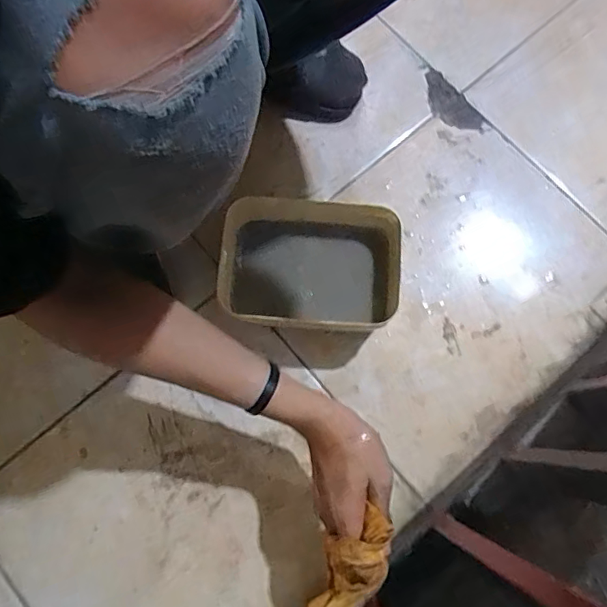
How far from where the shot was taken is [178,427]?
23.93 inches

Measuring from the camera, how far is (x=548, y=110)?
0.71 m

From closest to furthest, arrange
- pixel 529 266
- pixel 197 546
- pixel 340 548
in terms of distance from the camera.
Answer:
pixel 340 548 → pixel 197 546 → pixel 529 266

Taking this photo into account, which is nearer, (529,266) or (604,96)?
(529,266)

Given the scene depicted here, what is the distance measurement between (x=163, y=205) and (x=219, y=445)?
15.92 inches

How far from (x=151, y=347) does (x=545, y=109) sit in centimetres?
62.1

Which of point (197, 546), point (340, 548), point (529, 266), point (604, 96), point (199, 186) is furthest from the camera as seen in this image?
point (604, 96)

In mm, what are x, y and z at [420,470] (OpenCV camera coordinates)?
(134, 191, 596)

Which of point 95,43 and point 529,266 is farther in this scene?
point 529,266

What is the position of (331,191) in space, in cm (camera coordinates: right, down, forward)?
(3.7, -14.8, 68.6)

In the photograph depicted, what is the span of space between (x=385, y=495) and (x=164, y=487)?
27.1 cm

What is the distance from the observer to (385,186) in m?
0.68

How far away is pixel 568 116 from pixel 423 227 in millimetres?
269

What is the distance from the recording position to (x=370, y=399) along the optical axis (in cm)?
61.5

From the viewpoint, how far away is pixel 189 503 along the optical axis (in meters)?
0.59

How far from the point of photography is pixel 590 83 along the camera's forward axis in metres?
0.73

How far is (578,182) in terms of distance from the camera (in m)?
0.69

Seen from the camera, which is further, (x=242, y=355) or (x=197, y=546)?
(x=197, y=546)

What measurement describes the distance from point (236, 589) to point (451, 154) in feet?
1.93

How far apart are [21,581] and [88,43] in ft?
1.95

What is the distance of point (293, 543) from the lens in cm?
58.3

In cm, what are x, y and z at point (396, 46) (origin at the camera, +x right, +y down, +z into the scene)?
(12.8, -35.5, 71.9)

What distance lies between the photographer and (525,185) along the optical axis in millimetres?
682
